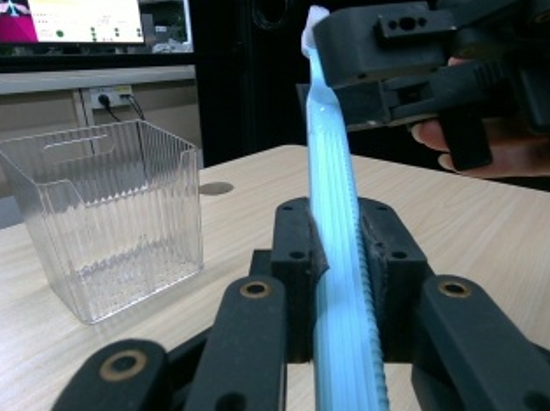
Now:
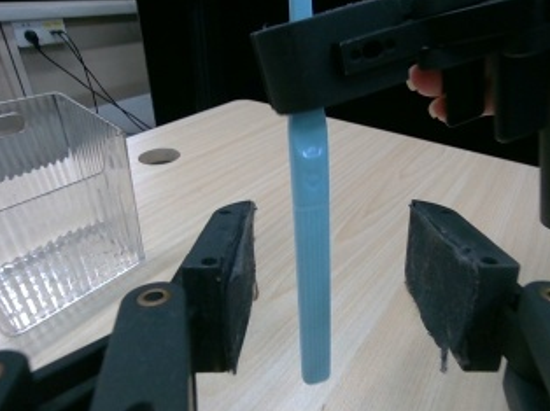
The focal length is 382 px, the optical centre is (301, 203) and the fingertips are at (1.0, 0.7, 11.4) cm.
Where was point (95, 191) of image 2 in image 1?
[164, 210]
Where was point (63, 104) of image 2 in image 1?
[145, 130]
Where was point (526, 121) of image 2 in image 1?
out of view
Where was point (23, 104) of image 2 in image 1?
[113, 128]
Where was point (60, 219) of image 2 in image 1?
[135, 233]
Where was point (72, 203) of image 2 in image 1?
[145, 222]
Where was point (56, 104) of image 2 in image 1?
[139, 130]
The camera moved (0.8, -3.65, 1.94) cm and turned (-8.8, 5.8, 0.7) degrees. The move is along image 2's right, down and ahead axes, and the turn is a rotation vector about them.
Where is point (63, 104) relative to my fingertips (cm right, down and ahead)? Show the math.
Match in image 1: (145, 130)
Lens distortion: small
Corrected for the turn = (145, 130) rotated by (8.8, -5.8, -0.7) degrees = (88, 64)
Parallax in y = 64 - 104 = -40 px
Pixels from centre = 64 - 203 = -139 px
Depth = (focal length × move down - pixels from centre × move ahead) / parallax = (382 × (-3.65) - (-139) × 1.94) / (-40) = (-1394.3 - (-269.66)) / (-40) = -1124.64 / (-40) = 28.1 cm
Right of the camera ≈ -17.7 cm
Down from the camera ≈ -7.4 cm
From the fingertips = (right, down, depth) - fingertips = (-17.7, -7.4, 28.1) - (1.0, 0.7, 11.4) = (-18.7, -8.1, 16.7) cm
Between the fingers? no
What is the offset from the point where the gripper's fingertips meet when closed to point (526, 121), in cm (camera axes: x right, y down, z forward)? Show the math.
Match in image 1: out of view, so can't triangulate
Estimated depth ≈ 14.3 cm
Right of the camera = (x - centre x) × depth / focal length = (526 - 301) × 14.3 / 382 = 8.4 cm
Down from the camera = (y - centre y) × depth / focal length = (121 - 203) × 14.3 / 382 = -3.1 cm
From the fingertips = (right, down, depth) - fingertips = (8.4, -3.1, 14.3) - (1.0, 0.7, 11.4) = (7.4, -3.8, 2.9) cm
Between the fingers? no
